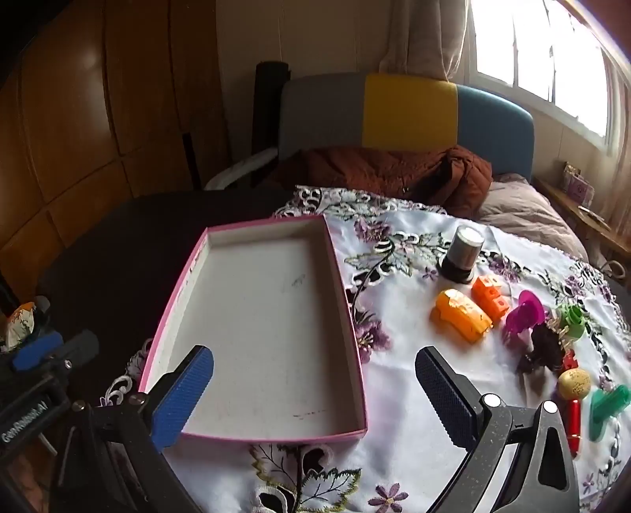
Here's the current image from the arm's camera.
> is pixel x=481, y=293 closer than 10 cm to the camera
nope
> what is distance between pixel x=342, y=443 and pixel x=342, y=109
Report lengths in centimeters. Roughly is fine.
103 cm
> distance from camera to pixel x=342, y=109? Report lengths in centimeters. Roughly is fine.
80 cm
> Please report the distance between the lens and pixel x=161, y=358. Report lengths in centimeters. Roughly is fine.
20 cm
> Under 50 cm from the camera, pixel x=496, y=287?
yep
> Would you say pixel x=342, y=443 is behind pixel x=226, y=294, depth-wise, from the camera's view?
nope
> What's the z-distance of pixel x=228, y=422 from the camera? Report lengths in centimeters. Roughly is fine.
17 cm
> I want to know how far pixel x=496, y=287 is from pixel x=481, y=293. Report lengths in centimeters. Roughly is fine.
3 cm
